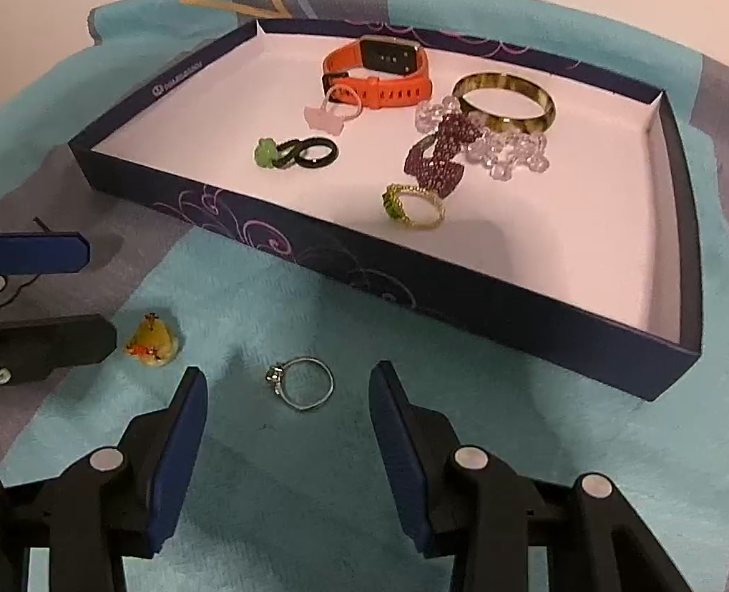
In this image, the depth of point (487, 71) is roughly 24.4 cm.
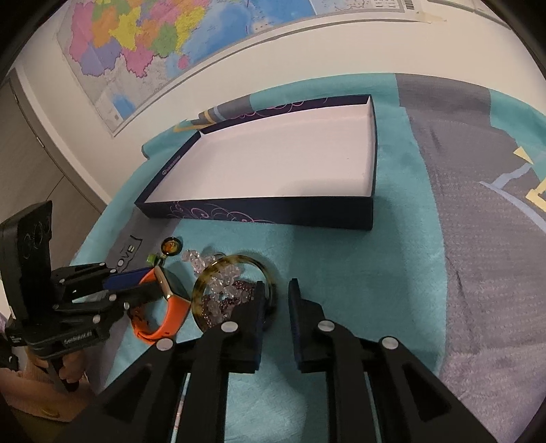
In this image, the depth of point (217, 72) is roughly 30.4 cm.
